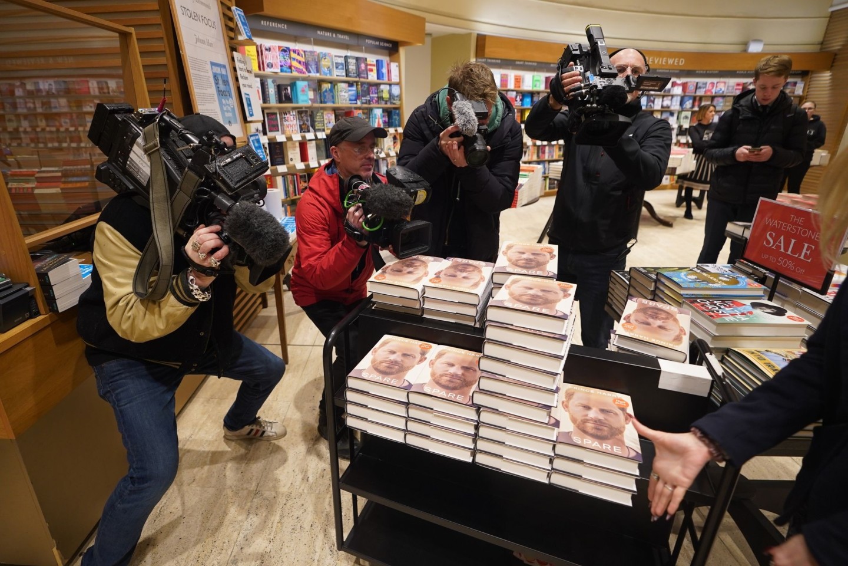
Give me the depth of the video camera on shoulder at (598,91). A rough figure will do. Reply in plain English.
The estimated depth of the video camera on shoulder at (598,91) from the camera is 1.8 meters.
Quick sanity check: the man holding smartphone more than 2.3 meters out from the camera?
Yes
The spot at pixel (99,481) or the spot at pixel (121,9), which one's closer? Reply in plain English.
Out of the spot at pixel (121,9) and the spot at pixel (99,481), closest to the camera is the spot at pixel (99,481).
